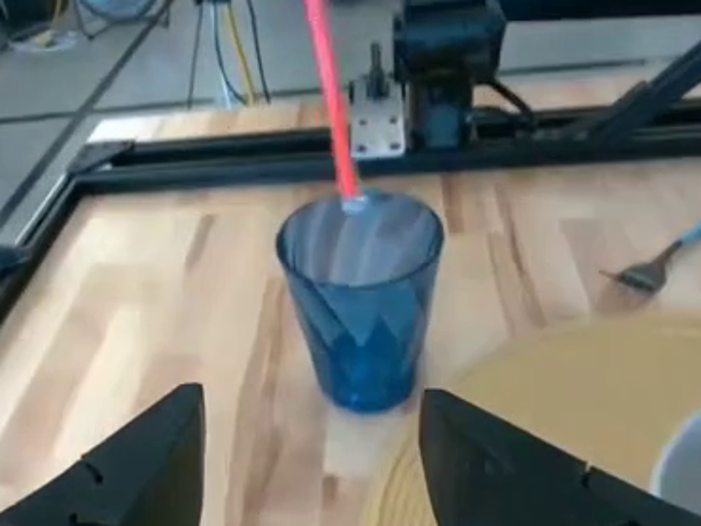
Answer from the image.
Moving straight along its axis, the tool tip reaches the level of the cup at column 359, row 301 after 19.7 cm.
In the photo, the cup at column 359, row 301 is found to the right of the gripper.
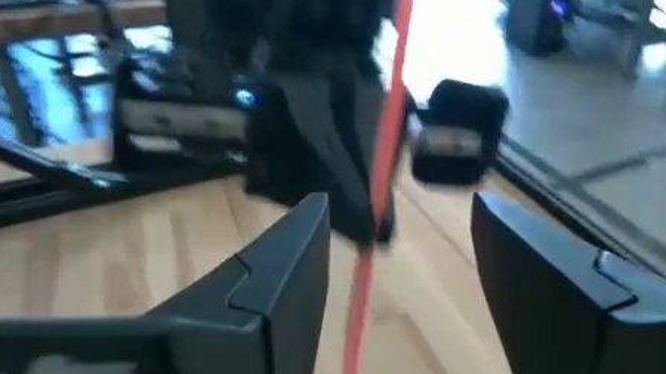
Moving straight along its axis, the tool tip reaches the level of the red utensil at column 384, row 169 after 5.7 cm.
